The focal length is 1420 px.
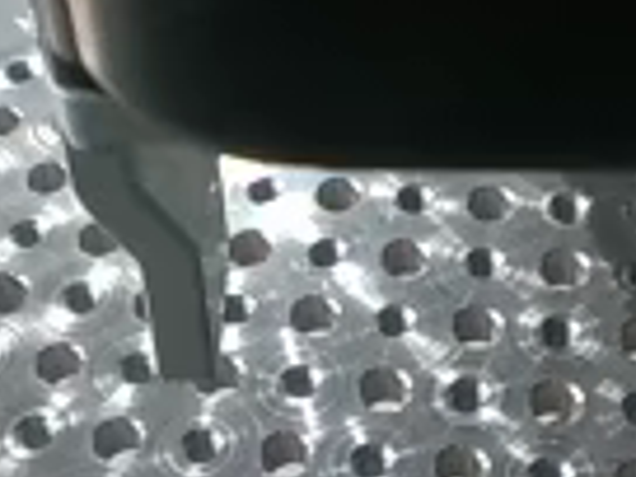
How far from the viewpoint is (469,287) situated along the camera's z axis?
24.8cm

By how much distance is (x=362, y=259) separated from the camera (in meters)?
0.26

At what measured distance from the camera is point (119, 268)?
0.850 feet

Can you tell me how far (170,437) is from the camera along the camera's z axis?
9.23 inches

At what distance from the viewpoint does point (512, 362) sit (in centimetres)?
23.7

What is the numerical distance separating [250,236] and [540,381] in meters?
0.06

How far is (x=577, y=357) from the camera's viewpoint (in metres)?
0.24

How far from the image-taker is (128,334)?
0.25m

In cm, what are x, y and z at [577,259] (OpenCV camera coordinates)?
(4.6, 0.4, 25.0)

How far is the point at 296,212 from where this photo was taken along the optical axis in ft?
0.86

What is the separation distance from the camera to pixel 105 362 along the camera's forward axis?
9.68 inches

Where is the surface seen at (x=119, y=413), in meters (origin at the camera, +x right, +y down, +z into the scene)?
(-0.033, 0.029, 0.239)

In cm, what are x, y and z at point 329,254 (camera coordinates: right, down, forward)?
(0.2, 0.3, 25.7)
